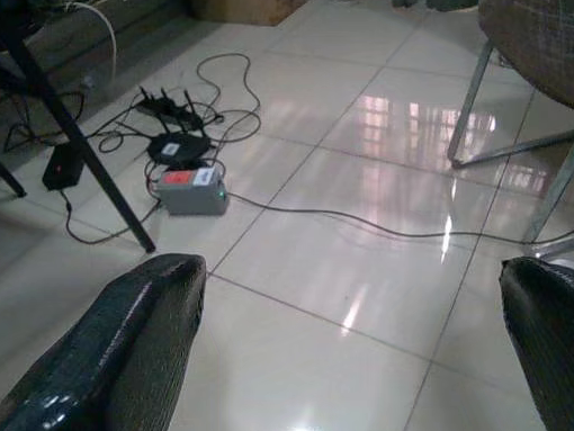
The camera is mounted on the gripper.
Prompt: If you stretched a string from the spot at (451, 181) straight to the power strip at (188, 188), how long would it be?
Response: 66 cm

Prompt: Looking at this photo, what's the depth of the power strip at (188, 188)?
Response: 116 cm

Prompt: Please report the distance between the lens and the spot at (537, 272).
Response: 9 cm

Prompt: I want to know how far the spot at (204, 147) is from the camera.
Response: 138 cm

